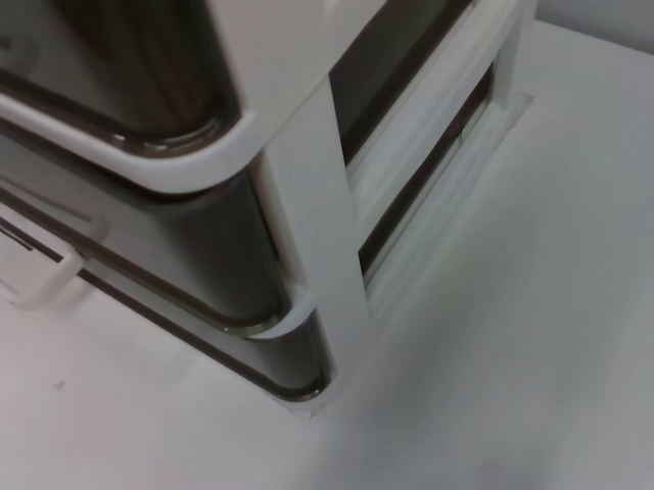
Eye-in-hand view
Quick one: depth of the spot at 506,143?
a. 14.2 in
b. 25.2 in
a.
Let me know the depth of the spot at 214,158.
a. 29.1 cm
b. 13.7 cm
b.
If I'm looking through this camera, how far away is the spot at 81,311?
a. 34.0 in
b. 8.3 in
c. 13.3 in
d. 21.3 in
c.
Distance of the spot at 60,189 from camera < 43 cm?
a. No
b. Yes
b.
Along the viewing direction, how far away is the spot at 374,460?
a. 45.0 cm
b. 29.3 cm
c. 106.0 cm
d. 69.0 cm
b.
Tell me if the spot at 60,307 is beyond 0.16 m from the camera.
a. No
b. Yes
b.
